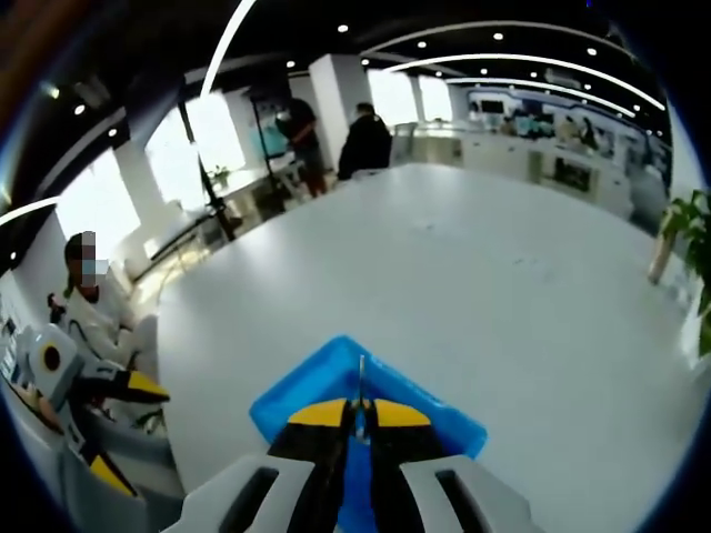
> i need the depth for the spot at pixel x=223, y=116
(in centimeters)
approx. 266.1 cm
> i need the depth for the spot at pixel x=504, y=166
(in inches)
approx. 69.7 in
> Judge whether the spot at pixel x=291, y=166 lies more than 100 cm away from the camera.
yep
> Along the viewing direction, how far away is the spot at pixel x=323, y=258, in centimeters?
approx. 46.7 cm
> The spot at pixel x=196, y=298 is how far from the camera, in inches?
approx. 18.1 in
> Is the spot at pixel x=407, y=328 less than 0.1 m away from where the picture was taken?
nope
